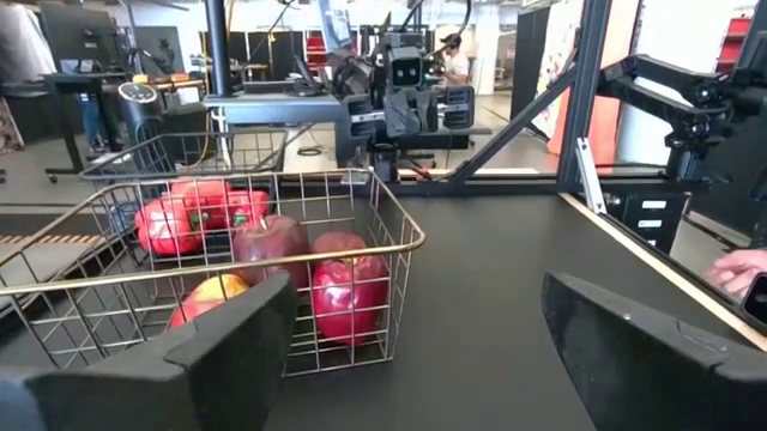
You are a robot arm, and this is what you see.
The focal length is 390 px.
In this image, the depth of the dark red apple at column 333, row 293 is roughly 0.32m.
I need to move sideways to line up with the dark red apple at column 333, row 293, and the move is 0.05m left.
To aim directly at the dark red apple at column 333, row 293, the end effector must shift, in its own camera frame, down.
